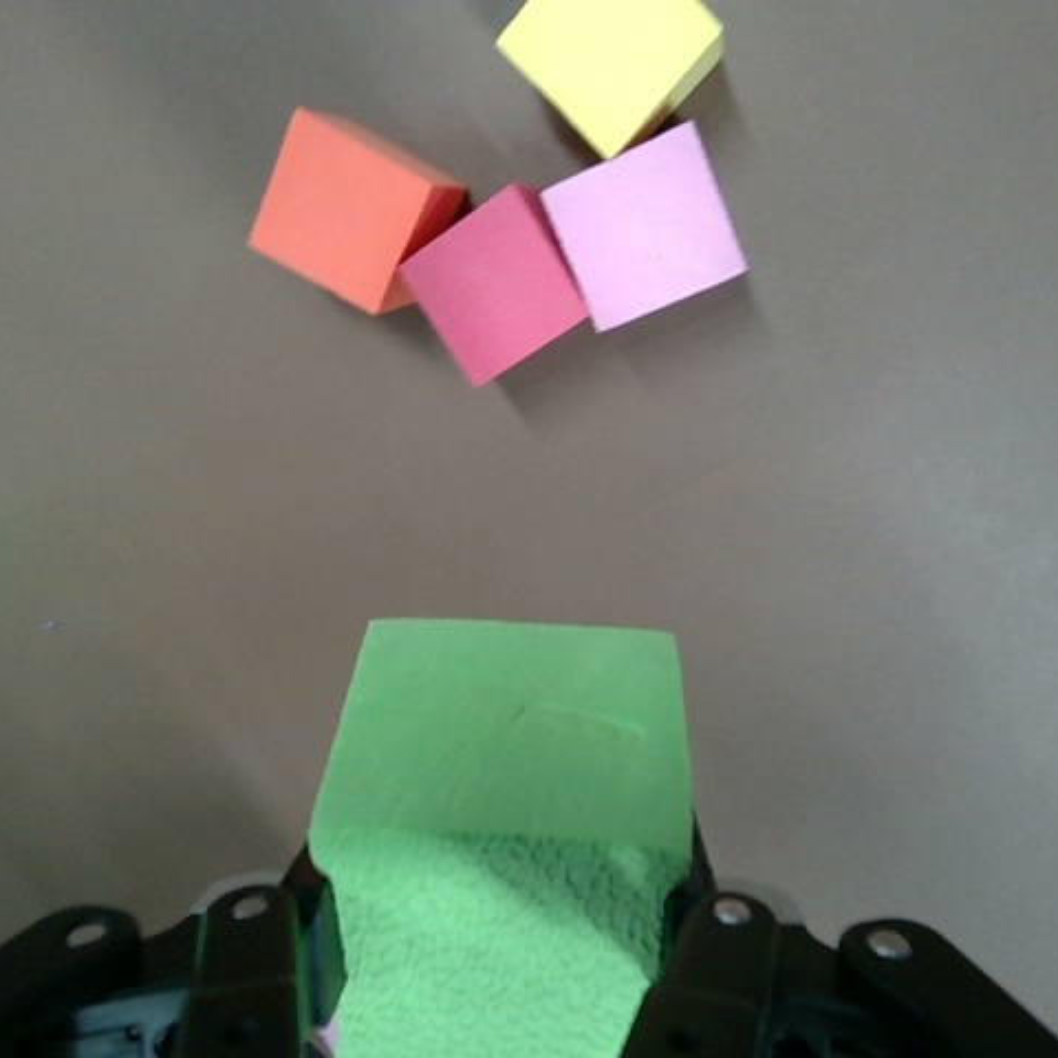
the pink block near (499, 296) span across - 6.0 cm.
